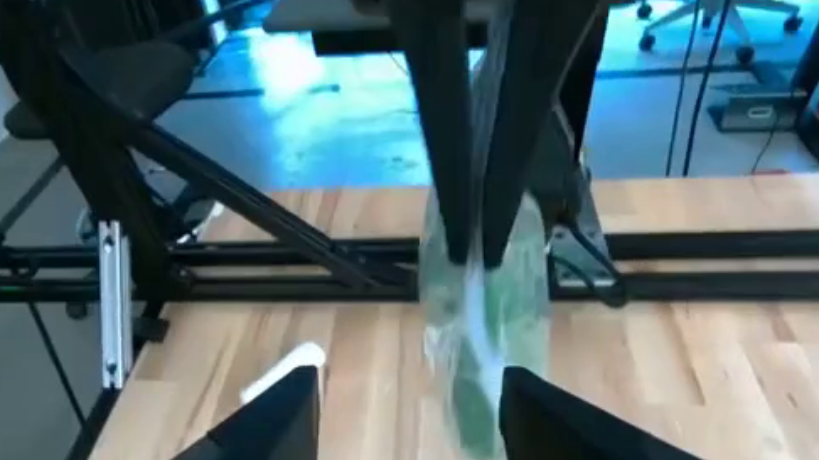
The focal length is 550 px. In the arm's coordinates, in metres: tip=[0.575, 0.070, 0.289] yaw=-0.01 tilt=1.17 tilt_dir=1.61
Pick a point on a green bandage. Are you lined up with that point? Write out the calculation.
Green bandage: pixel (491, 351)
Spot straight below the gripper: below the picture
Offset right in the picture: about 0.019 m
Offset up in the picture: about 0.019 m
Picture right, in the arm's axes = (cos(yaw), sin(yaw)) = (cos(-0.01), sin(-0.01)) = (1.000, -0.010)
Picture up, in the arm's axes = (-sin(yaw), cos(yaw)) = (0.010, 1.000)
Move = offset right * picture right + offset up * picture up = 0.019 * (1.000, -0.010) + 0.019 * (0.010, 1.000) = (0.019, 0.019) m
Goal = tip + move = (0.575, 0.070) + (0.019, 0.019) = (0.594, 0.089) m
Distance to move = sqrt(0.019^2 + 0.019^2) = 0.027 m
Lined up (within 0.02 m)? 0.027 >= 0.02, so no
